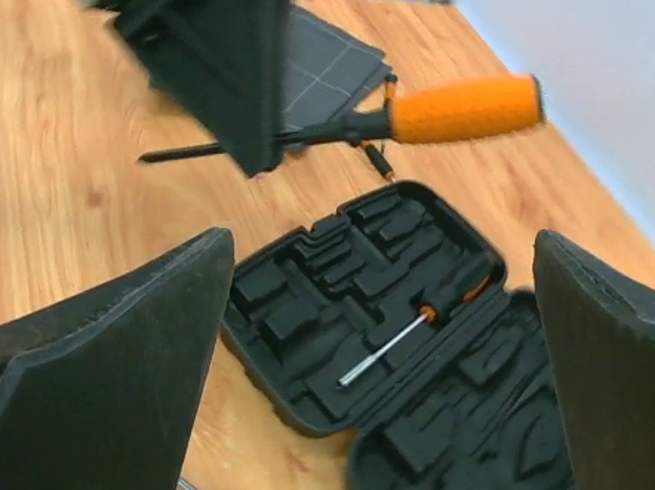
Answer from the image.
[request] Which half of the photo, right or left, would you crop off to get rid of the thin screwdriver seen at (445,296)?
[reply] Right
[request] Which way should the camera pan to bring the orange-handled screwdriver seen at (477,108) to the centre of the view, right or left?
[reply] Right
[request] Suppose you skip the orange-handled screwdriver seen at (477,108) except when it is nearer the camera than the thin screwdriver seen at (445,296). Do you skip the orange-handled screwdriver seen at (477,108)?
[reply] No
[request] In a depth map where nearer surfaces are rendered brighter, which of the thin screwdriver seen at (445,296) or the orange-handled screwdriver seen at (477,108) would appear darker?
[reply] The thin screwdriver
